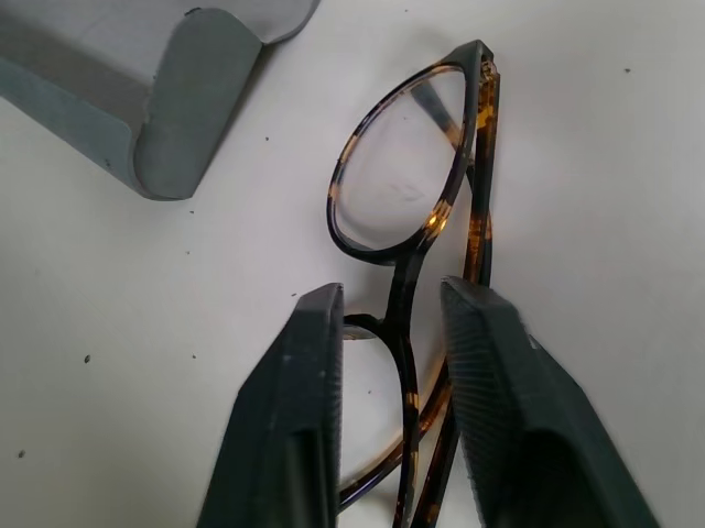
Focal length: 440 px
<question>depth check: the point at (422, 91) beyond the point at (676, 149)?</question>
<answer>Yep.</answer>
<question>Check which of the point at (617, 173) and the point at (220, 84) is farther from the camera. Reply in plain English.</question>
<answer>The point at (220, 84) is the more distant one.</answer>
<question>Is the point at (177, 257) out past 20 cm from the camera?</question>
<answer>Nope.</answer>
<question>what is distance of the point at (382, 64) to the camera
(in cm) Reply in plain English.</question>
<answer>The camera is 13.2 cm from the point at (382, 64).</answer>
